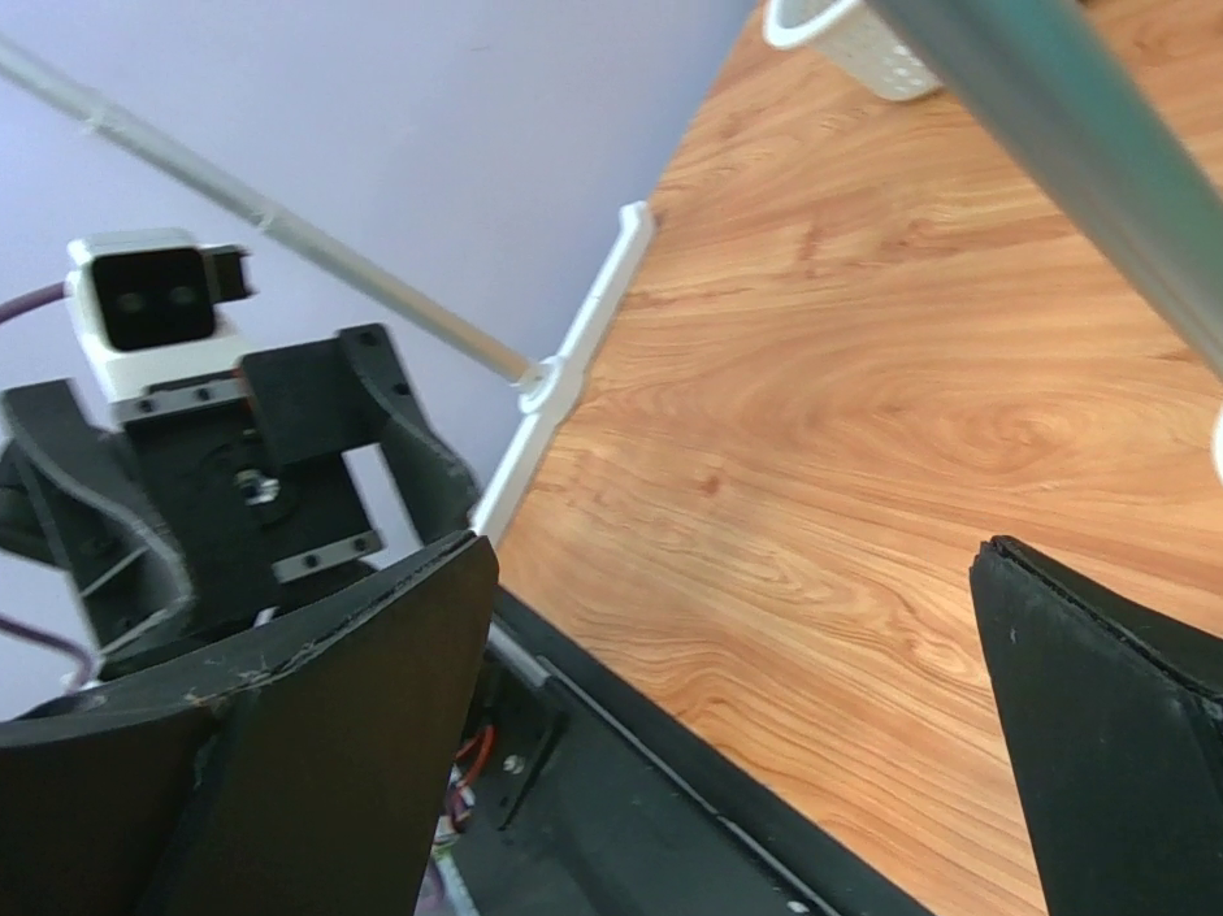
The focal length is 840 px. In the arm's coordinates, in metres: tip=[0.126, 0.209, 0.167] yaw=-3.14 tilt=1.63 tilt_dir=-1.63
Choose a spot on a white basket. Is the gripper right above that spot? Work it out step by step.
White basket: pixel (854, 50)
Spot straight below the gripper: (1147, 806)
Offset right in the picture ≈ 0.011 m, after correcting for the viewing angle (in raw pixels, the point is left of the landing spot)
Offset up in the picture ≈ 0.391 m
Picture right, in the arm's axes = (cos(yaw), sin(yaw)) = (cos(-3.14), sin(-3.14)) = (-1.000, -0.002)
Picture up, in the arm's axes = (-sin(yaw), cos(yaw)) = (0.002, -1.000)
Move = offset right × picture right + offset up × picture up = 0.011 × (-1.000, -0.002) + 0.391 × (0.002, -1.000) = (-0.010, -0.391) m
New position = tip + move = (0.126, 0.209) + (-0.010, -0.391) = (0.116, -0.182) m
Distance to move = √((-0.010)² + (-0.391)²) = 0.391 m
Lined up (within 0.02 m)? 0.391 ≥ 0.02, so no
